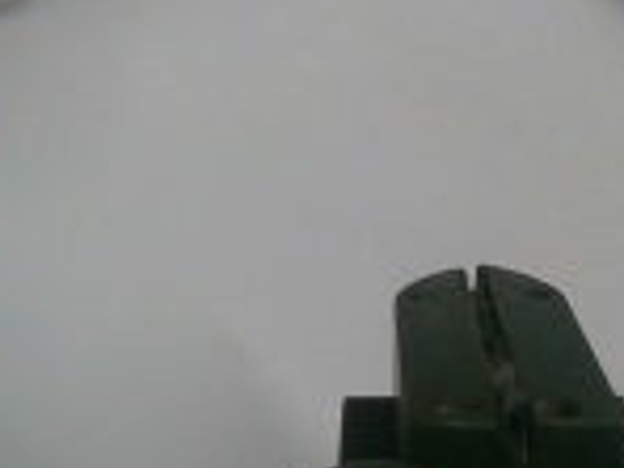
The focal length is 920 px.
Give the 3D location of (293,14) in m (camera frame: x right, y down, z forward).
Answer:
(-0.004, -0.049, 0.210)

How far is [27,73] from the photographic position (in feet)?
0.682

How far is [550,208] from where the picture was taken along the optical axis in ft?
0.599

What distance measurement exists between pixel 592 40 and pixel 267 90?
0.237 ft

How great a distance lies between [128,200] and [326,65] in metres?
0.052

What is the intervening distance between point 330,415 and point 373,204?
0.045 m

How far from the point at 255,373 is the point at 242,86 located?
0.065 m

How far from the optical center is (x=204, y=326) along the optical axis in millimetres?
177

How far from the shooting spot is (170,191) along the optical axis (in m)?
0.191

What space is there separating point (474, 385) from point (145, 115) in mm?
132

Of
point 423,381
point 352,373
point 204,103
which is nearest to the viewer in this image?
point 423,381

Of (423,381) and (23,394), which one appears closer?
(423,381)

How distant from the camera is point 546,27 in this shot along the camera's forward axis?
203 millimetres

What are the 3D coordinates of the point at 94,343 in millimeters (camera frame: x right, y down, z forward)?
(-41, 21, 178)

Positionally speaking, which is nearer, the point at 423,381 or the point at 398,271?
the point at 423,381

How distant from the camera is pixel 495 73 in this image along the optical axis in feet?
0.652

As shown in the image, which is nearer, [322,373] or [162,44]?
[322,373]

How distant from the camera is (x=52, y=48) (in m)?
0.211

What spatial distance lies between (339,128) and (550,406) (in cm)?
12.2

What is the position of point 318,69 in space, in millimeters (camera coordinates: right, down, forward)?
(2, -35, 203)

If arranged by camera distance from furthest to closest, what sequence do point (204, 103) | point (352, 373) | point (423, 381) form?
point (204, 103) > point (352, 373) > point (423, 381)

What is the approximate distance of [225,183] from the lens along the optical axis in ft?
0.628

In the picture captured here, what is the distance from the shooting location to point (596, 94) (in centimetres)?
19.4
